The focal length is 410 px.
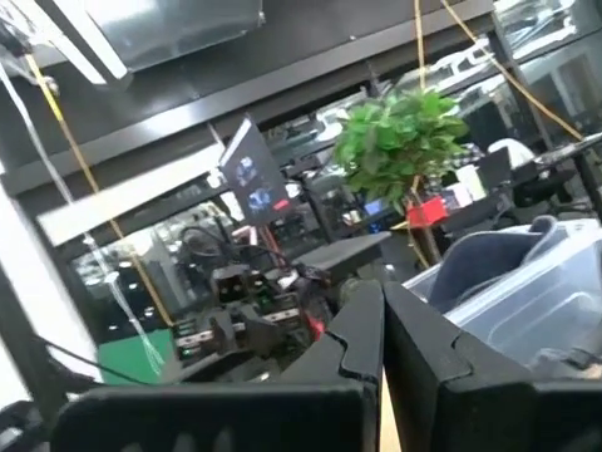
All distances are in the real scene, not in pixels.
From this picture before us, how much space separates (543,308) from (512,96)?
4.59 m

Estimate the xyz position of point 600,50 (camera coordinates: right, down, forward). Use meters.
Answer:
(3.370, -1.984, 4.213)

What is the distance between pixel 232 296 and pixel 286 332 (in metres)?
0.09

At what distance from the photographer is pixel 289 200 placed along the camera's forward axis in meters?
1.06

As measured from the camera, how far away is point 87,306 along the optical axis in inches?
157.89

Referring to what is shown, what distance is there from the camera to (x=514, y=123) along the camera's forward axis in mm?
4212

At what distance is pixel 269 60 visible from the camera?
396.7 centimetres

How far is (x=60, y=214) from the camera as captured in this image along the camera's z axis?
3.89m

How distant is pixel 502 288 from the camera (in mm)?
376

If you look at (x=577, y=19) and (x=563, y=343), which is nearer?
(x=563, y=343)

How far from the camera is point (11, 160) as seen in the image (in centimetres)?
378.2

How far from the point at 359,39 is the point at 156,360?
3519mm

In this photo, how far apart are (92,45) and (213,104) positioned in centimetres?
208.9

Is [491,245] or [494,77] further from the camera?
[494,77]

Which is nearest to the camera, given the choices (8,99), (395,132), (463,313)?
(463,313)

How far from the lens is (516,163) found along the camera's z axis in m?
3.40

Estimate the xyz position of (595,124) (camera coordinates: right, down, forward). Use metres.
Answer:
(3.310, -1.143, 4.217)

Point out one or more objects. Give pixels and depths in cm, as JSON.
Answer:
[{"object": "plant", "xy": [403, 132], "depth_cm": 62.4}, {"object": "bin", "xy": [567, 289], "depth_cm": 38.8}, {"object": "cap", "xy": [480, 258], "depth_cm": 43.5}]
